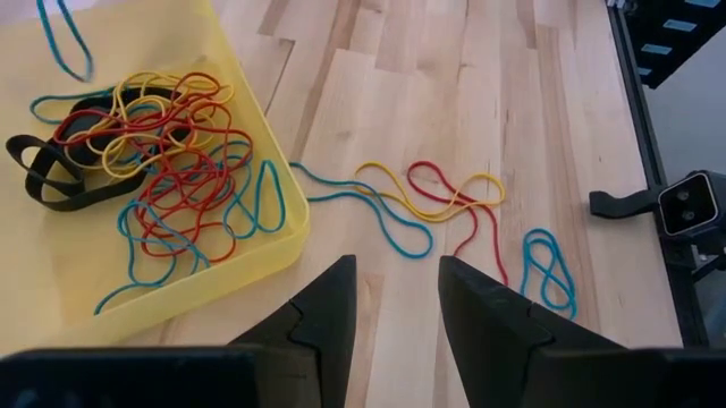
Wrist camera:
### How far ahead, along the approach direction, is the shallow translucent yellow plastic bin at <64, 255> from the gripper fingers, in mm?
About 140 mm.

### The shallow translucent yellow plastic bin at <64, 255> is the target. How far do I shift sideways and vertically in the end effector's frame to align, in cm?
23.1 cm to the left, 6.8 cm down.

